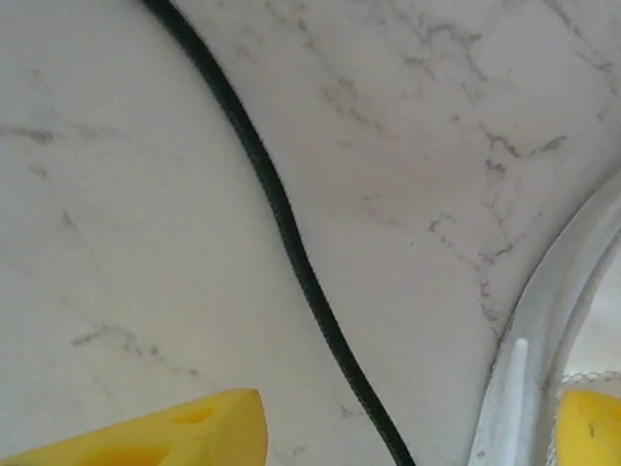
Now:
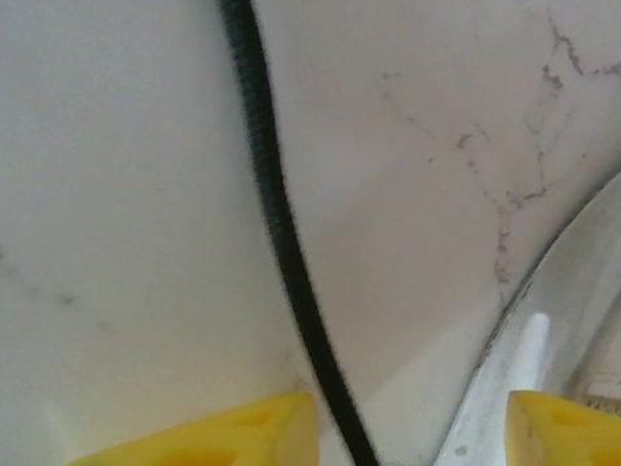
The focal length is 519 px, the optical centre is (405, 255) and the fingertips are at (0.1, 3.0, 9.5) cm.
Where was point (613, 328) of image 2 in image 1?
[569, 341]
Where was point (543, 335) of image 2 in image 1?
[525, 356]
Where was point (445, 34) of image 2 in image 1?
[404, 162]
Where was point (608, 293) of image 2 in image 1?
[564, 315]
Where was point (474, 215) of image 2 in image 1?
[456, 275]
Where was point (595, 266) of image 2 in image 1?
[554, 296]
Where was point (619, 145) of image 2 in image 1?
[569, 198]
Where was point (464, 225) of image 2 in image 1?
[449, 283]
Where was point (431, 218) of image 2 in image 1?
[421, 283]
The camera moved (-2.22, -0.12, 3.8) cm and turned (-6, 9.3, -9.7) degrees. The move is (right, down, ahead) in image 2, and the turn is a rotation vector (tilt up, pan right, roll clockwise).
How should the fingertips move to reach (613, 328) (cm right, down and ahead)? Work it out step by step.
Match in image 1: (569, 341)
Lens distortion: small
Corrected for the turn = (569, 341) rotated by (6, -9.3, 9.7) degrees = (468, 302)
Parallax in x = 468 - 613 = -145 px
Pixels from centre = 468 - 405 = 63 px
Depth = (focal length × move right - pixels from centre × move ahead) / parallax = (519 × (-2.22) - 63 × 3.8) / (-145) = (-1152.18 - 239.4) / (-145) = -1391.58 / (-145) = 9.6 cm
Right of the camera = (x - centre x) × depth / focal length = (613 - 405) × 9.6 / 519 = 3.8 cm
Down from the camera = (y - centre y) × depth / focal length = (328 - 255) × 9.6 / 519 = 1.4 cm
From the fingertips = (right, down, depth) - fingertips = (3.8, 1.4, 9.6) - (0.1, 3.0, 9.5) = (3.7, -1.6, 0.1) cm
Would closing now pinch that exact spot? maybe
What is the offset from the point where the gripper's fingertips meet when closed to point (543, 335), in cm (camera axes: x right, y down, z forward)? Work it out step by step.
Match in image 1: (525, 356)
Lens distortion: small
Corrected for the turn = (525, 356) rotated by (6, -9.3, 9.7) degrees = (424, 310)
Parallax in x = 424 - 543 = -119 px
Pixels from centre = 424 - 405 = 19 px
Depth = (focal length × move right - pixels from centre × move ahead) / parallax = (519 × (-2.22) - 19 × 3.8) / (-119) = (-1152.18 - 72.2) / (-119) = -1224.38 / (-119) = 10.3 cm
Right of the camera = (x - centre x) × depth / focal length = (543 - 405) × 10.3 / 519 = 2.7 cm
Down from the camera = (y - centre y) × depth / focal length = (335 - 255) × 10.3 / 519 = 1.6 cm
From the fingertips = (right, down, depth) - fingertips = (2.7, 1.6, 10.3) - (0.1, 3.0, 9.5) = (2.6, -1.4, 0.8) cm
Would closing now pinch that exact spot? maybe
